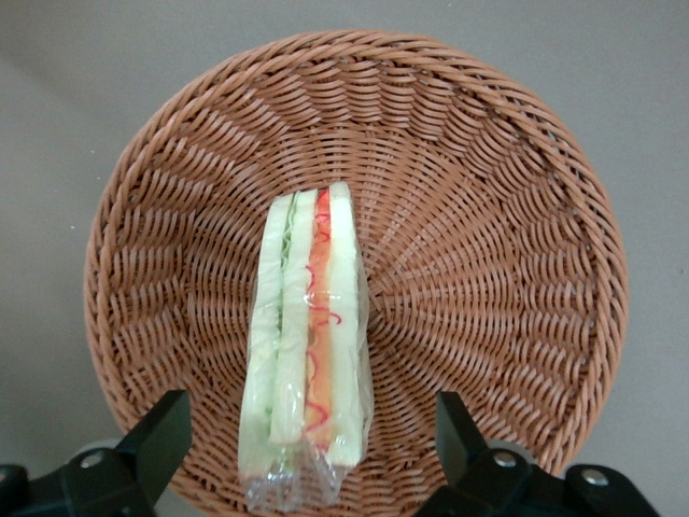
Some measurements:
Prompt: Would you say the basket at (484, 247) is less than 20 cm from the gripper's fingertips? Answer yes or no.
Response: yes

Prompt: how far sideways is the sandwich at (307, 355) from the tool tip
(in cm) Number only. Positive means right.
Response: -0.5

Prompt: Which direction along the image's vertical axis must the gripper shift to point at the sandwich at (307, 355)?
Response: up

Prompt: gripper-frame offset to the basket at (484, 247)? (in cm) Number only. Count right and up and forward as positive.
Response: 9.7, 4.7, 10.0

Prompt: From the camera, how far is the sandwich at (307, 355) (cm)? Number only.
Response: 17.5

